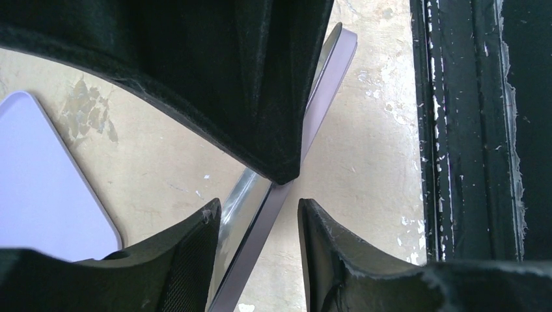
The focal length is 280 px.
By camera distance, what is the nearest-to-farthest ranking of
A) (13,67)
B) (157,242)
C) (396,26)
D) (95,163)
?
(157,242) < (396,26) < (95,163) < (13,67)

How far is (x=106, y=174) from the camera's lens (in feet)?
1.177

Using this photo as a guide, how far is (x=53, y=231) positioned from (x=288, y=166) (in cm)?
39.9

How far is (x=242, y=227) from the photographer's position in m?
0.133

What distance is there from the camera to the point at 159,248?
82 millimetres

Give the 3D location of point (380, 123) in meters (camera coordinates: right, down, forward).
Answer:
(0.104, -0.037, 0.289)

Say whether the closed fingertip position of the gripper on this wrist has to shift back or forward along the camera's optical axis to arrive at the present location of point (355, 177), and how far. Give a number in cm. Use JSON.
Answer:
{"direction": "forward", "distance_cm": 13.9}

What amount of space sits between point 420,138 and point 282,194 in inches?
8.21

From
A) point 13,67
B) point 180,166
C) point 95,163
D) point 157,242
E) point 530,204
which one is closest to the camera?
point 157,242

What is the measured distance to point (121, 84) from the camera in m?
0.065

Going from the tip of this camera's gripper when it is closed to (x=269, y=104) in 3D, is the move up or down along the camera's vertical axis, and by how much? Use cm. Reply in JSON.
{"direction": "up", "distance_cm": 4.4}

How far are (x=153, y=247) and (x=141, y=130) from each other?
1.029 ft

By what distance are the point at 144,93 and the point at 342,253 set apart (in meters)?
0.068

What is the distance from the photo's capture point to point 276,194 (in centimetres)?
12.6

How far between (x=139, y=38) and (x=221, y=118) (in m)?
0.032

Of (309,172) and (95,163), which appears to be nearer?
(309,172)

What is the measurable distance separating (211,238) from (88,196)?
33.7cm

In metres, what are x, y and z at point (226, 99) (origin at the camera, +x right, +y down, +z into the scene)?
(-0.017, -0.019, 0.087)

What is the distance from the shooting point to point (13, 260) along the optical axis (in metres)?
0.033

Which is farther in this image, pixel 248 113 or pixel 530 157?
pixel 530 157

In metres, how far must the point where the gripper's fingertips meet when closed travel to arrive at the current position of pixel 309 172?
0.156

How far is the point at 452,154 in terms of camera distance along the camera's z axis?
0.266 metres

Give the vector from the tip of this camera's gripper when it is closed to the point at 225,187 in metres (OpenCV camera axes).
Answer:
(-0.054, 0.008, 0.169)

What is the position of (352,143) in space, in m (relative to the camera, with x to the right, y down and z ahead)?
(0.076, -0.015, 0.293)

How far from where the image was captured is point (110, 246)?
1.111ft

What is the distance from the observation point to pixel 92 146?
371mm

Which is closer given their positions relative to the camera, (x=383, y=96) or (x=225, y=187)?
(x=383, y=96)
